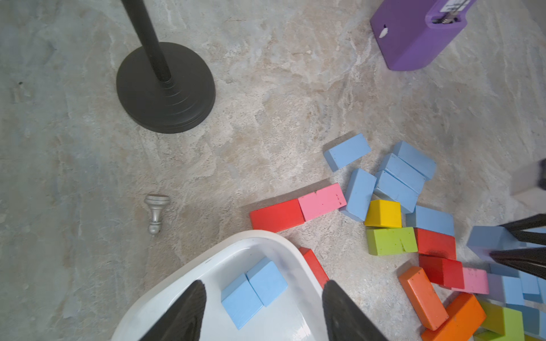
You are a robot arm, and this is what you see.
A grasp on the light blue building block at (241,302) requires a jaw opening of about 3.0 cm.
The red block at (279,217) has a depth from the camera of 21.6 cm.
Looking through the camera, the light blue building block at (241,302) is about 17.6 cm away.
